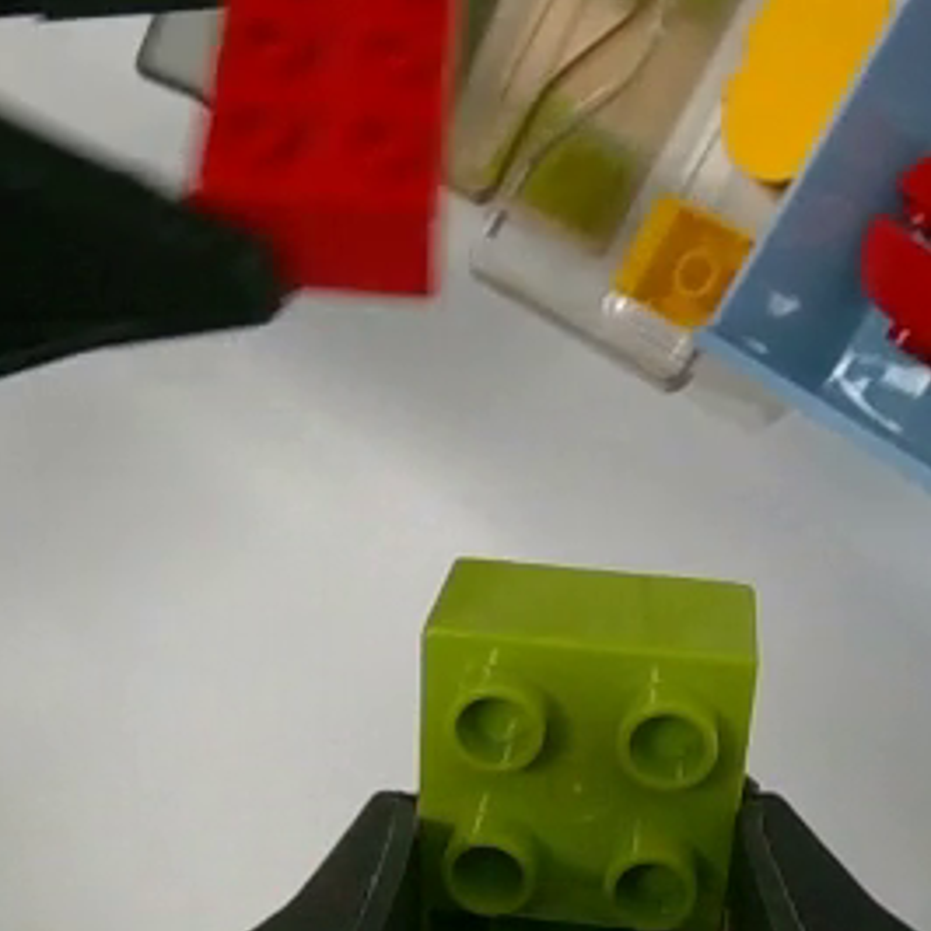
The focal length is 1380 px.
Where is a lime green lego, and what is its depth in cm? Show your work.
Position in the image: (586, 729)
Opposite edges: (420, 796), (734, 825)
Apparent size = sqrt((734 - 420)**2 + (825 - 796)**2) = 315 px
Real size ~ 3.1 cm
Distance = focal length * real size / apparent size = 1380 * 3.1 / 315 = 13.6 cm
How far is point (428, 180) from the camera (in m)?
0.178
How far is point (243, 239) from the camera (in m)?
0.178
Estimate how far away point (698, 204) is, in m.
0.412
